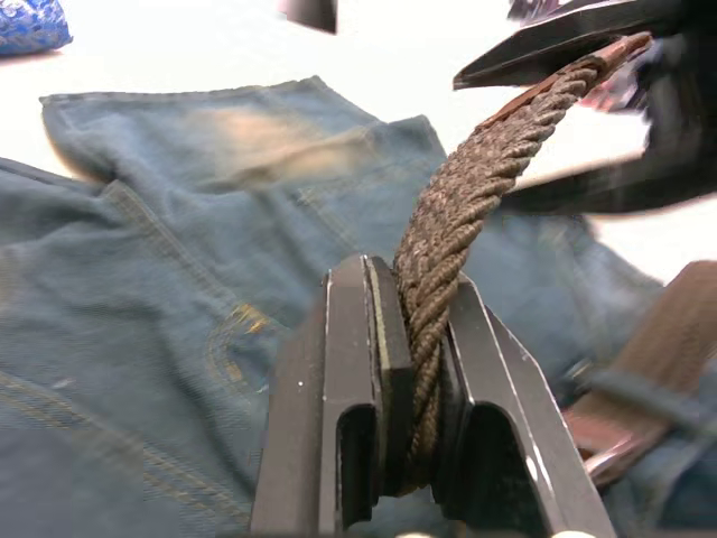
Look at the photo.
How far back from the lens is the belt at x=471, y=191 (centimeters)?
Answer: 7.1 cm
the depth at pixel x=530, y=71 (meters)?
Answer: 0.119 m
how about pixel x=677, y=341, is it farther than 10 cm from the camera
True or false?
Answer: true
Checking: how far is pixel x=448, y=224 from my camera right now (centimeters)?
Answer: 6.9 cm
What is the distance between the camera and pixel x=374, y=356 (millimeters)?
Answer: 62 mm
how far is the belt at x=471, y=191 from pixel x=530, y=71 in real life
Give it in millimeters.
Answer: 70 mm
